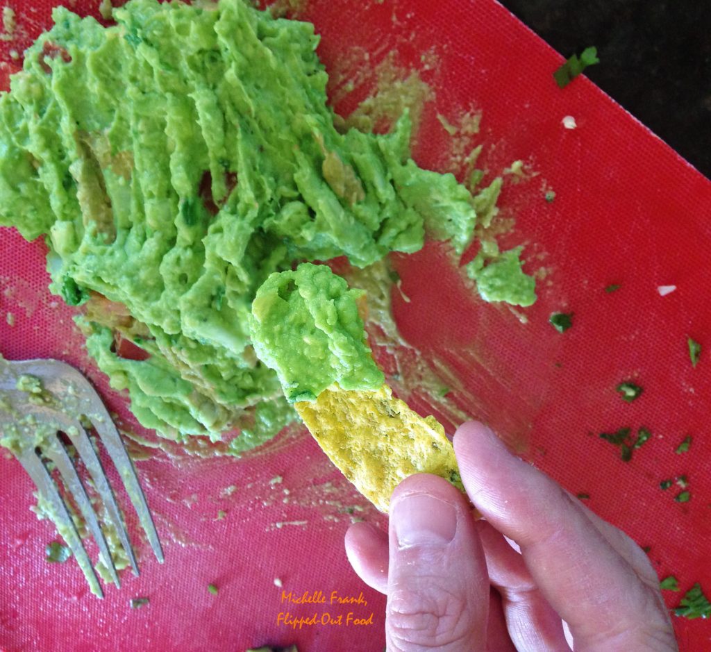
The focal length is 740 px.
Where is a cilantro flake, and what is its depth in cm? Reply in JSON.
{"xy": [575, 66], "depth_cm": 19.3}
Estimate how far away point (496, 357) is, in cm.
21.9
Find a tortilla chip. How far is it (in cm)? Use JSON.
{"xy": [378, 440], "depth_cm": 17.1}
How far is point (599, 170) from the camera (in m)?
0.201
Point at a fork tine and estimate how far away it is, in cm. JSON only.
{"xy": [81, 500], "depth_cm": 22.3}
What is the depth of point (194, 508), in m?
0.236
